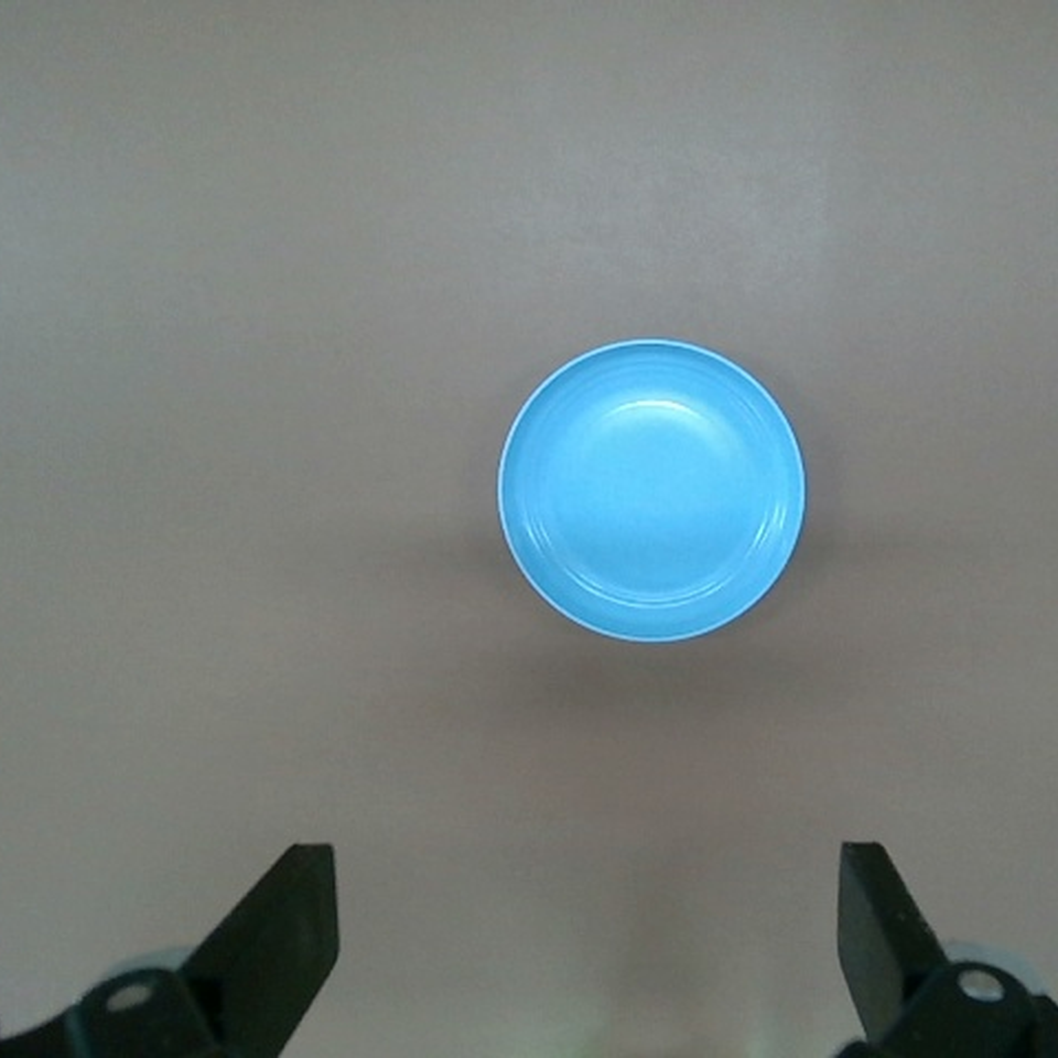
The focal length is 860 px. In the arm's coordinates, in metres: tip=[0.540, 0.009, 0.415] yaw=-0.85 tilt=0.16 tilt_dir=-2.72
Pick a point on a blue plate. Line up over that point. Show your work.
Blue plate: pixel (649, 463)
Going straight down, the gripper lands at: (657, 482)
Gap right in the image: about -0.005 m
Gap up in the image: about 0.012 m
Image right, in the arm's axes = (cos(yaw), sin(yaw)) = (cos(-0.85), sin(-0.85)) = (0.660, -0.751)
Image up, in the arm's axes = (-sin(yaw), cos(yaw)) = (0.751, 0.660)
Move = gap right * image right + gap up * image up = -0.005 * (0.660, -0.751) + 0.012 * (0.751, 0.660) = (0.006, 0.012) m
Target = tip + move = (0.540, 0.009) + (0.006, 0.012) = (0.546, 0.021) m
Length of the move = sqrt(0.006^2 + 0.012^2) = 0.013 m
Already lined up (within 0.02 m)? 0.013 < 0.02, so yes
